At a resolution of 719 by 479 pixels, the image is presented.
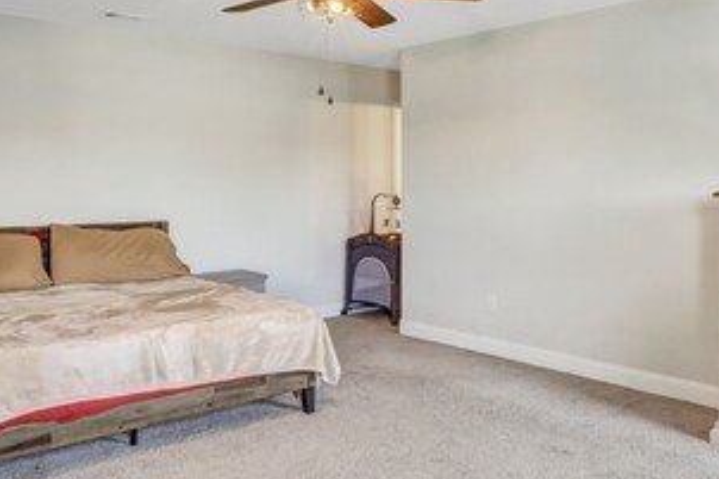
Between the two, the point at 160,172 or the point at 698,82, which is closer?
the point at 698,82

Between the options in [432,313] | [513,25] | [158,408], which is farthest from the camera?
[432,313]

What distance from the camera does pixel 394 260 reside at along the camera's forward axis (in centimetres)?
641

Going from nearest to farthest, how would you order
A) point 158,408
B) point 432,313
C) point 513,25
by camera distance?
point 158,408, point 513,25, point 432,313

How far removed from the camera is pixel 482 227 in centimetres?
543

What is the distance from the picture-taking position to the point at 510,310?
5.26 meters

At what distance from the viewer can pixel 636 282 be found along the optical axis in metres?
4.40

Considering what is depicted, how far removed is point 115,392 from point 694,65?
3.57 m

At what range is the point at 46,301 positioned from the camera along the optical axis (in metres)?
4.33

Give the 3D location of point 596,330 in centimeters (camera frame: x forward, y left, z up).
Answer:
(466, -159, -59)

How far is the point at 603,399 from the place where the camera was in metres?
4.25

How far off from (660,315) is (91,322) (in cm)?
323

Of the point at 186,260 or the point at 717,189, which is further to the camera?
the point at 186,260

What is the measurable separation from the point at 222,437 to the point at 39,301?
4.71 feet

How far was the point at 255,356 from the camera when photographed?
12.5ft

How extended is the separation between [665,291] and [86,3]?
409 centimetres

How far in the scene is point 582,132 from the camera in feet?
15.2

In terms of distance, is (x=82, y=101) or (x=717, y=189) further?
(x=82, y=101)

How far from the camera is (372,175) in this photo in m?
7.07

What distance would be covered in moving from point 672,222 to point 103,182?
13.4ft

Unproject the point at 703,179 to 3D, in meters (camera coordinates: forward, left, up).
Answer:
(4.00, -2.02, 0.35)

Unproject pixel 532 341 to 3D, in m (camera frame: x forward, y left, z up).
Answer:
(5.10, -1.26, -0.73)

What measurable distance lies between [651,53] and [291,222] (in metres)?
3.49
